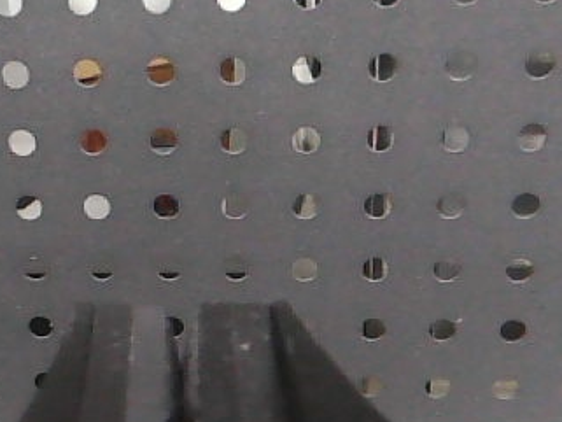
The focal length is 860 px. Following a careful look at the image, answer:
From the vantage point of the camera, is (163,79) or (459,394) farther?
(459,394)

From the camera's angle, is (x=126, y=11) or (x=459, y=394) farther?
(x=459, y=394)

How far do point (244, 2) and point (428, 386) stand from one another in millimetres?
103

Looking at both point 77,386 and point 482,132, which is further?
point 482,132

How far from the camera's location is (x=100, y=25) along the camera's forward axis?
0.581 feet

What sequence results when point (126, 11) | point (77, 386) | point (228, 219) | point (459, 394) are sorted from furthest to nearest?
point (459, 394) > point (228, 219) > point (126, 11) > point (77, 386)

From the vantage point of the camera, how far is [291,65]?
0.183 metres

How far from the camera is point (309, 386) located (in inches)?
3.65

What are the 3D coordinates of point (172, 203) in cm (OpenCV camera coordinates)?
(-2.5, -0.1, 19.7)

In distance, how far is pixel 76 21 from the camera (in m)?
0.177

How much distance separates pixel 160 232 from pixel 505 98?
80 mm

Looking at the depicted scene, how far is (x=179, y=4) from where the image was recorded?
6.95 inches

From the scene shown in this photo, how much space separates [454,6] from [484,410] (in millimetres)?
98

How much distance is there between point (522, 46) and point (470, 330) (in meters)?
0.067

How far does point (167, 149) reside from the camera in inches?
7.46

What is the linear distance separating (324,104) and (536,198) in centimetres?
5.1

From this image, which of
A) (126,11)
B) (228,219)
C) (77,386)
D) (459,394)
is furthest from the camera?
(459,394)

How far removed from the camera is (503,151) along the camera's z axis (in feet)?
0.632

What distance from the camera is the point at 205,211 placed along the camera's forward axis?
19.5 cm

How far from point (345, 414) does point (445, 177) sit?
0.114 m

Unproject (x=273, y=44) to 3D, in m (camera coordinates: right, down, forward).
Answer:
(-0.001, -0.035, 0.181)

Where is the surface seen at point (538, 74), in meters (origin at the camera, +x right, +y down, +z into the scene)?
(0.053, -0.029, 0.186)

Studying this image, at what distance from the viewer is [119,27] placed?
0.178m
